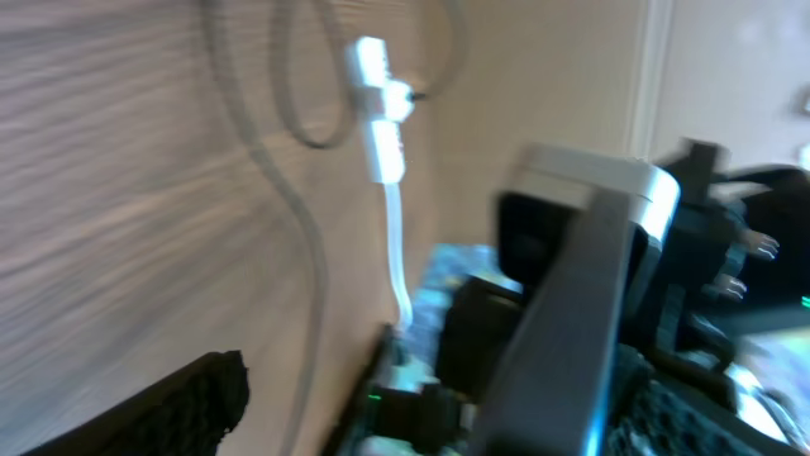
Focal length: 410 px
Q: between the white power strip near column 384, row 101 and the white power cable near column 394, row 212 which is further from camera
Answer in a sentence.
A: Measured from the camera, the farther of the white power strip near column 384, row 101 and the white power cable near column 394, row 212 is the white power cable.
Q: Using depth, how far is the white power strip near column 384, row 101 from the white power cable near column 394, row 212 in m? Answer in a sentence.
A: distance from the white power strip near column 384, row 101 to the white power cable near column 394, row 212 is roughly 0.208 meters
